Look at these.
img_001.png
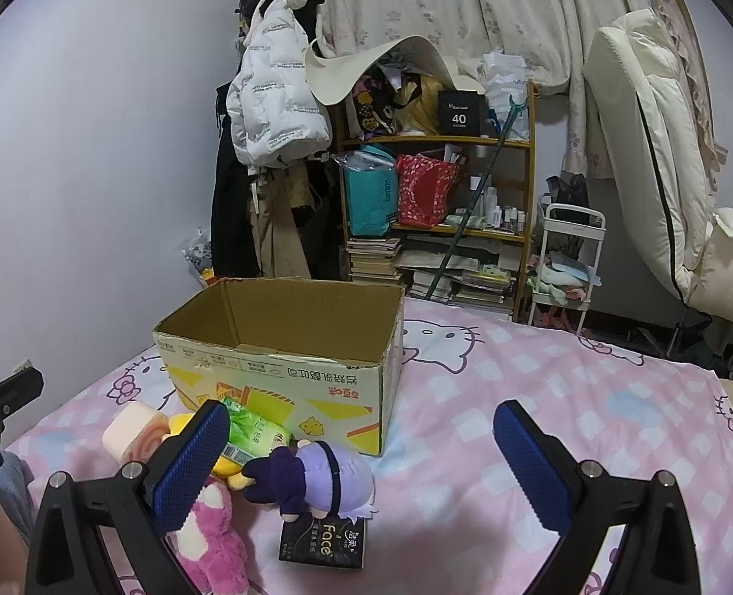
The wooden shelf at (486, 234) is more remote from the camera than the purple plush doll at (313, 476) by 79.6 centimetres.
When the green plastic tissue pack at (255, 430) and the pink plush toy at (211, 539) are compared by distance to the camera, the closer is the pink plush toy.
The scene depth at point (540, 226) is 94.6 centimetres.
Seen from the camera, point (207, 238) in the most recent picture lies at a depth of 116.7 centimetres.
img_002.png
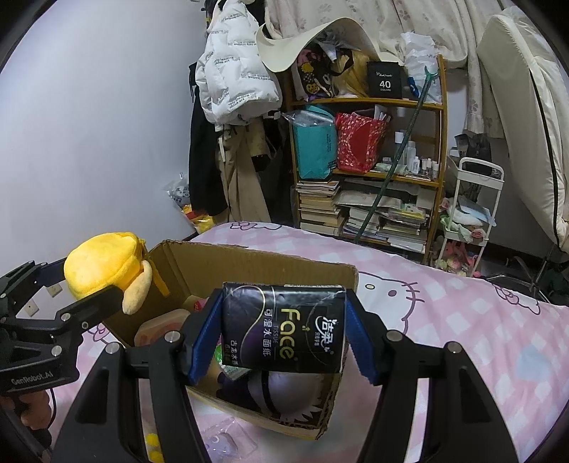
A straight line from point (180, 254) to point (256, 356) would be 21.4 centimetres long.
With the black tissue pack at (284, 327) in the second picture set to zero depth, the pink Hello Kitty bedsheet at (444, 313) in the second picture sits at 14.0 centimetres.
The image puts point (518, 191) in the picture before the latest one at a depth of 109.0 centimetres.
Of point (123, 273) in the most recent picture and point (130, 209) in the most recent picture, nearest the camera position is point (123, 273) in the most recent picture.
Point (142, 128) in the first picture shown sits 85.2 centimetres from the camera.
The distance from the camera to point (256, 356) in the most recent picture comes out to 9.9 centimetres.
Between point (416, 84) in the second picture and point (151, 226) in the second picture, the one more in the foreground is point (416, 84) in the second picture.
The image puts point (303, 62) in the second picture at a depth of 70.3 centimetres.
